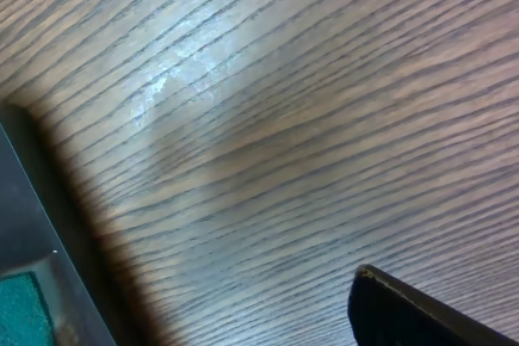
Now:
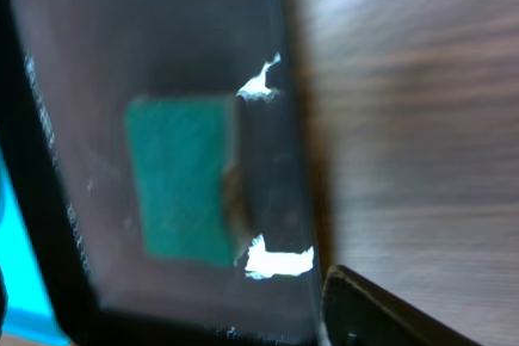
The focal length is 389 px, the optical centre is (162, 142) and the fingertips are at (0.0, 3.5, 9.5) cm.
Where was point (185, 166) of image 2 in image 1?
[21, 335]
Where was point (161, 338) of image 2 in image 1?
out of view
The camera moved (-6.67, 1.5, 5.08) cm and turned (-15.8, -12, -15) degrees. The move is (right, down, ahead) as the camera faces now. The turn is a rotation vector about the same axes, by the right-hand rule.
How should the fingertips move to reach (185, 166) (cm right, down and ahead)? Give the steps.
Match in image 1: (21, 335)
Lens distortion: small
Corrected for the turn = (21, 335) rotated by (15.8, 12, 15) degrees = (89, 182)
Disparity in x = 89 - 185 = -96 px
Pixels from centre = 89 - 162 = -73 px
Depth = (focal length * move right - pixels from centre * move ahead) / disparity = (389 * (-6.67) - (-73) * 5.08) / (-96) = (-2594.63 - (-370.84)) / (-96) = -2223.79 / (-96) = 23.2 cm
Right of the camera = (x - centre x) * depth / focal length = (185 - 162) * 23.2 / 389 = 1.4 cm
Down from the camera = (y - centre y) * depth / focal length = (166 - 142) * 23.2 / 389 = 1.4 cm
Offset = (right, down, depth) - fingertips = (1.4, 1.4, 23.2) - (0.0, 3.5, 9.5) = (1.4, -2.1, 13.7) cm
Would closing now pinch that exact spot? no
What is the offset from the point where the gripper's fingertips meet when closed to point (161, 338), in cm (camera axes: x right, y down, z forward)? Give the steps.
Match in image 1: out of view, so can't triangulate
Depth ≈ 27.8 cm
Right of the camera = (x - centre x) * depth / focal length = (161 - 162) * 27.8 / 389 = -0.1 cm
Down from the camera = (y - centre y) * depth / focal length = (338 - 142) * 27.8 / 389 = 14.0 cm
Offset = (right, down, depth) - fingertips = (-0.1, 14.0, 27.8) - (0.0, 3.5, 9.5) = (-0.1, 10.5, 18.3) cm
Would closing now pinch that exact spot? no
